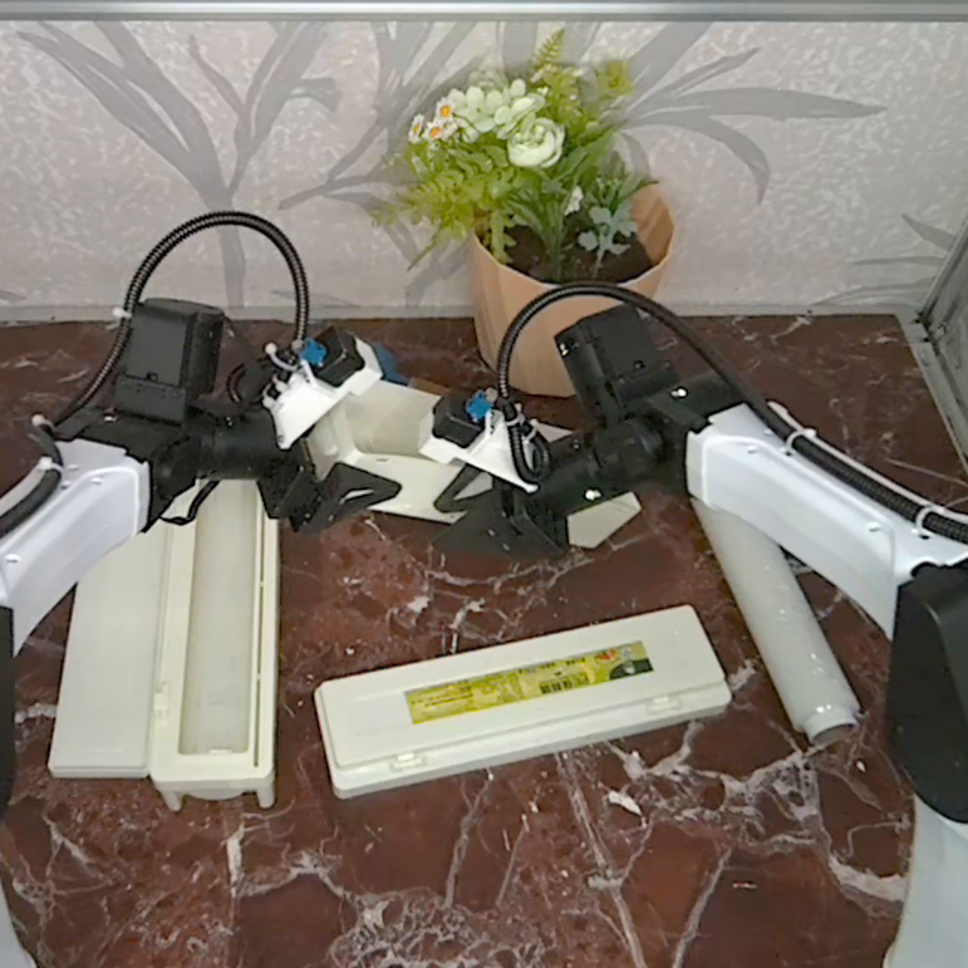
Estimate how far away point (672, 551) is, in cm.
103.8
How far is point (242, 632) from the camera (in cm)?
90.5
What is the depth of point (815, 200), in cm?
116.2
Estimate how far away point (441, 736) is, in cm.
89.2
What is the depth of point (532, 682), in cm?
91.4
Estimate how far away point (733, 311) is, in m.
1.248
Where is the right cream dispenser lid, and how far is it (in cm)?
(569, 688), 91.4 cm
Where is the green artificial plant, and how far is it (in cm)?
(544, 160), 93.7 cm
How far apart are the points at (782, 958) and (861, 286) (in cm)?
74.8
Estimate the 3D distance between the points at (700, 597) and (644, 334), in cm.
34.2
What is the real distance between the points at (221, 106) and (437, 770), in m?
0.648
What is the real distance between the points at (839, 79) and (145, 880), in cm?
95.0
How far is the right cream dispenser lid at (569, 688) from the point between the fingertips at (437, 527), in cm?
18.2
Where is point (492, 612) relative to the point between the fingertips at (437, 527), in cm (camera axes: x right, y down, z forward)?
5.7, 9.0, 11.8
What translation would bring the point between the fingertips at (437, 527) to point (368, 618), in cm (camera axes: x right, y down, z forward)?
-5.5, 9.5, 11.7
